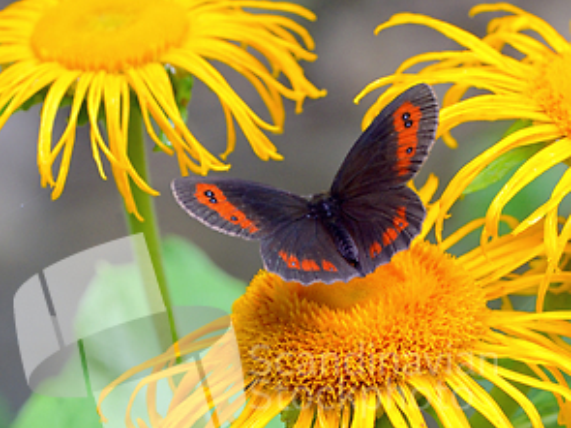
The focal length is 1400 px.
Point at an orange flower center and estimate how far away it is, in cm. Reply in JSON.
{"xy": [359, 328], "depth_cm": 18.9}
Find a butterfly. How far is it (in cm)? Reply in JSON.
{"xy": [337, 212], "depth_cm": 19.1}
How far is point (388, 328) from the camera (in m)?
0.19
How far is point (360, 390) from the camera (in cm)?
18.9
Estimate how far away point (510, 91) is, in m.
0.20
